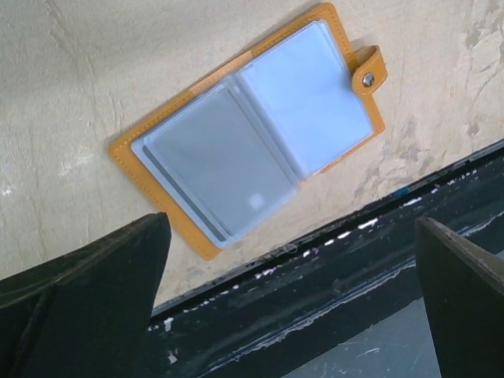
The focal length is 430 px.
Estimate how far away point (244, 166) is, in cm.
27.4
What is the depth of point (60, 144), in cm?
22.9
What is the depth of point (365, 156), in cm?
33.0
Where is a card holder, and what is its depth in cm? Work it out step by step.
Pixel: (220, 157)
Endpoints: (154, 205), (376, 47)
Span in pixels = sqrt((376 - 154)^2 + (205 - 47)^2) = 272 px
Actual span ≈ 17.5 cm
Depth = focal length * actual span / span in pixels = 430 * 17.5 / 272 = 27.7 cm
